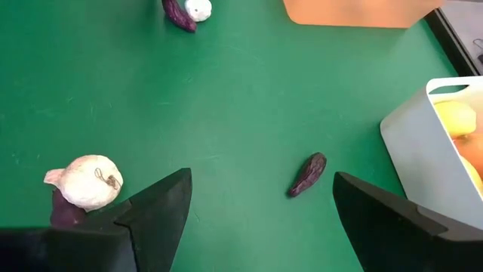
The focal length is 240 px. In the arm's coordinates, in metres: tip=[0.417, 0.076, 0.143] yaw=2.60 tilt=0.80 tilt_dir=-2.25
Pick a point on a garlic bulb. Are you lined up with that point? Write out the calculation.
Garlic bulb: pixel (87, 182)
Spot straight below the gripper: (232, 216)
Offset right in the picture ≈ -0.117 m
Offset up in the picture ≈ 0.017 m
Picture right, in the arm's axes = (cos(yaw), sin(yaw)) = (cos(2.60), sin(2.60)) = (-0.857, 0.516)
Picture up, in the arm's axes = (-sin(yaw), cos(yaw)) = (-0.516, -0.857)
Move = offset right × picture right + offset up × picture up = -0.117 × (-0.857, 0.516) + 0.017 × (-0.516, -0.857) = (0.091, -0.075) m
New position = tip + move = (0.417, 0.076) + (0.091, -0.075) = (0.508, 0.001) m
Distance to move = √(0.091² + (-0.075)²) = 0.118 m
Lined up (within 0.02 m)? 0.118 ≥ 0.02, so no
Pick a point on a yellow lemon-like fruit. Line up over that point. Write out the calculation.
Yellow lemon-like fruit: pixel (456, 114)
Spot straight below the gripper: (232, 216)
Offset right in the picture ≈ 0.272 m
Offset up in the picture ≈ 0.123 m
Picture right, in the arm's axes = (cos(yaw), sin(yaw)) = (cos(2.60), sin(2.60)) = (-0.857, 0.516)
Picture up, in the arm's axes = (-sin(yaw), cos(yaw)) = (-0.516, -0.857)
Move = offset right × picture right + offset up × picture up = 0.272 × (-0.857, 0.516) + 0.123 × (-0.516, -0.857) = (-0.297, 0.035) m
New position = tip + move = (0.417, 0.076) + (-0.297, 0.035) = (0.120, 0.111) m
Distance to move = √((-0.297)² + 0.035²) = 0.299 m
Already lined up (within 0.02 m)? 0.299 ≥ 0.02, so no
